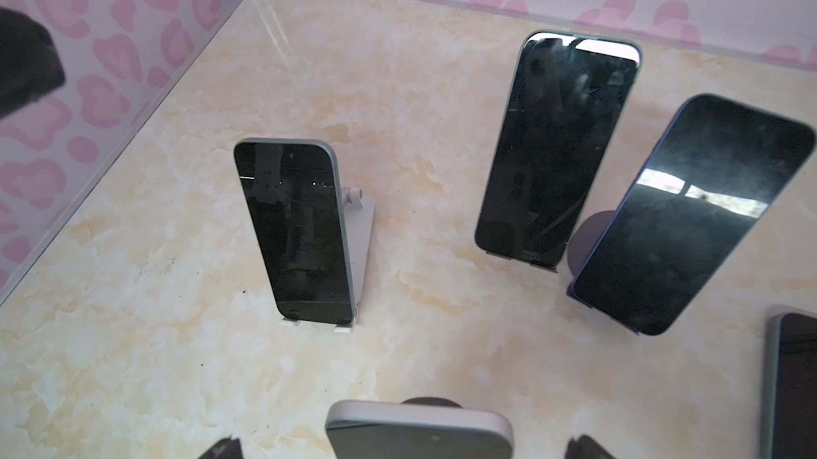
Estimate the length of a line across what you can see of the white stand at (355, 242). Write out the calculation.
Real size ≈ 12.9 cm
Edge pixels: (351, 330), (358, 188)
Size in the image = √((358 - 351)² + (330 - 188)²) = 142 px
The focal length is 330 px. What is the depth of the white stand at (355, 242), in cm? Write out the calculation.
Distance = focal length · real size / size in the image = 330 · 12.9 / 142 = 30.0 cm
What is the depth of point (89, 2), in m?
0.422
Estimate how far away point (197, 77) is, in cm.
45.9
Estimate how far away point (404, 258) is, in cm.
32.3
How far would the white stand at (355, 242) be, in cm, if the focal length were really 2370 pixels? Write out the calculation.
Distance = focal length · real size / size in the image = 2370 · 12.9 / 142 = 215.3 cm
